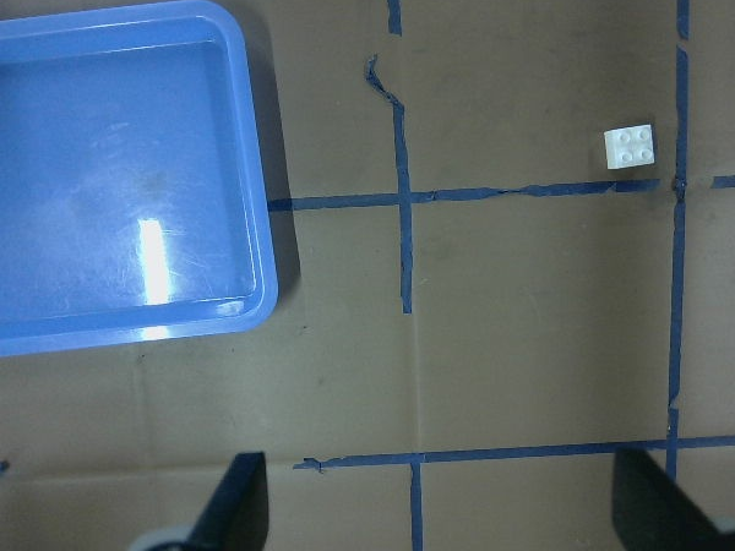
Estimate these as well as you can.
Measured at the fingertips, my distance to the white block is 15 inches.
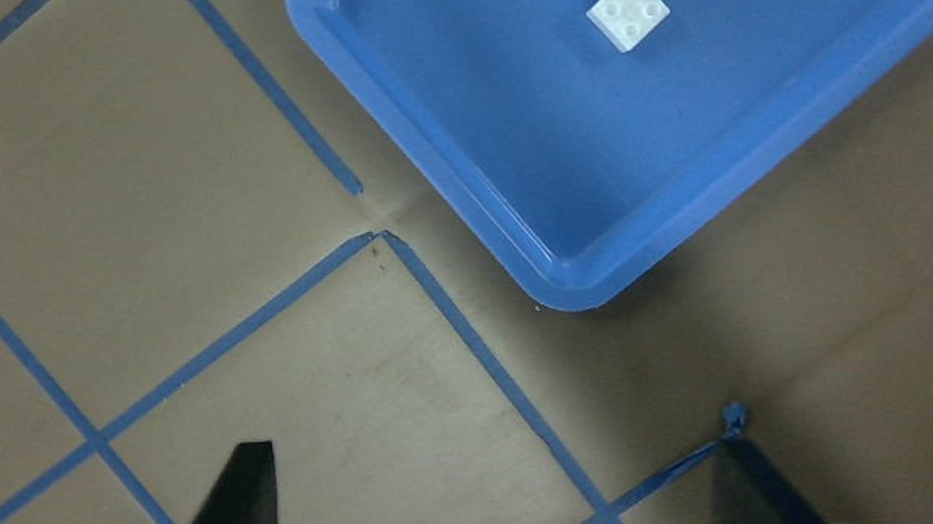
Measured at the fingertips, my distance to the white block is 12 inches.
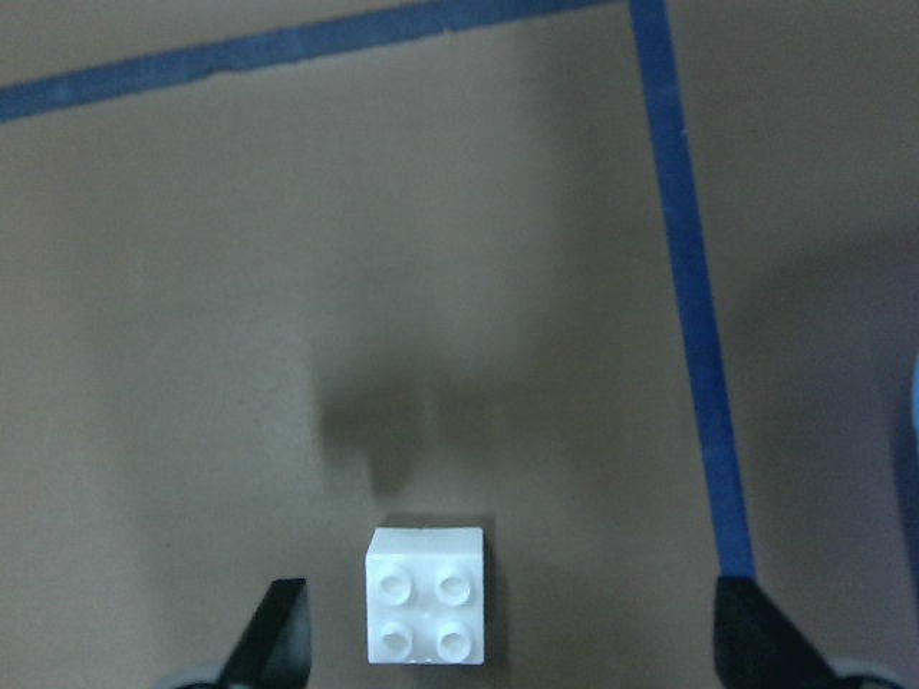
Measured at the fingertips, my distance to the white block is 1 inch.
